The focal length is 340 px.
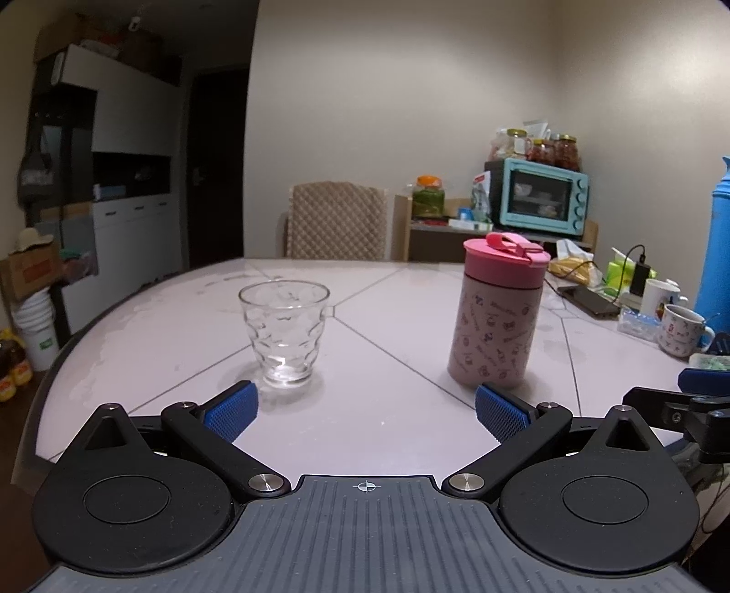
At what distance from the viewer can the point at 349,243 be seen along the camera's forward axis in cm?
141.1

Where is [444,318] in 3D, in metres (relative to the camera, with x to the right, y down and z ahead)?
(0.115, 0.027, 0.498)

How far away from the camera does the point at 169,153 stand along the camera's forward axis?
2.490 metres

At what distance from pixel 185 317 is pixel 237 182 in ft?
8.869

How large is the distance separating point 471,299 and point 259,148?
1439 millimetres

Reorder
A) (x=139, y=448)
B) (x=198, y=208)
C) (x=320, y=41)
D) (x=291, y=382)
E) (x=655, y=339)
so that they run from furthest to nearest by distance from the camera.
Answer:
(x=198, y=208)
(x=320, y=41)
(x=655, y=339)
(x=291, y=382)
(x=139, y=448)

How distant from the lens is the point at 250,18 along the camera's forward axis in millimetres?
1769

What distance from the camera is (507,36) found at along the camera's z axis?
1.235m

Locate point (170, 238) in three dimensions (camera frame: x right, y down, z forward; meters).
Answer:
(-1.760, -0.558, 2.691)

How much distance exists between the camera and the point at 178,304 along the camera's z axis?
49.5cm

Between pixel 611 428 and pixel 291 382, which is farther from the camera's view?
pixel 291 382

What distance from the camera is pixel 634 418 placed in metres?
0.073

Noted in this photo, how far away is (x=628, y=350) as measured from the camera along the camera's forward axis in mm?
395

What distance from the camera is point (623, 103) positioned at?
0.901 metres

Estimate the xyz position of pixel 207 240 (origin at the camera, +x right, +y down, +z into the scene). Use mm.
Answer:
(-1496, -562, 2948)

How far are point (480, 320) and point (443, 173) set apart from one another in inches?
52.49

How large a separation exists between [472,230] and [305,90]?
977 mm

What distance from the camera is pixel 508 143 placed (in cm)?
124.3

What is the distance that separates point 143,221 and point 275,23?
182.0cm

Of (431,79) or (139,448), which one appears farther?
(431,79)

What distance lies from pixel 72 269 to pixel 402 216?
6.373 ft

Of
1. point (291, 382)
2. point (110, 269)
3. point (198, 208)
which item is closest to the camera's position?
point (291, 382)

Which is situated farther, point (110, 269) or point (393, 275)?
point (110, 269)
